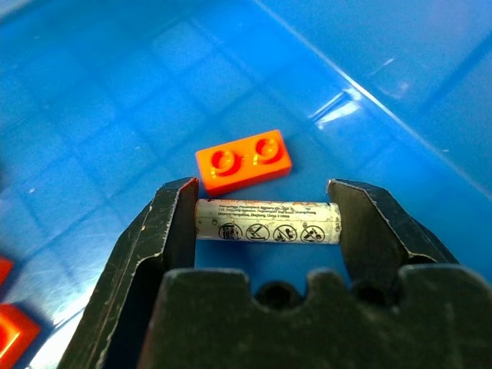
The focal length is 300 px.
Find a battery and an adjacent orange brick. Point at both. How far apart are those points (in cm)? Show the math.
Battery: at (268, 221), depth ≈ 10.4 cm
Adjacent orange brick: at (244, 161), depth ≈ 10.6 cm
Difference in the image plane ≈ 2.2 cm
Depth difference = 10.6 − 10.4 = 0.2 cm
Straight-line distance = √(difference in the image plane² + depth difference²) = √(2.2² + 0.2²) = 2.2 cm
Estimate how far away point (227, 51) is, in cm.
13.8
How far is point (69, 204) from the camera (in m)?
0.112
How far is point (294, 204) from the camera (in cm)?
10.9
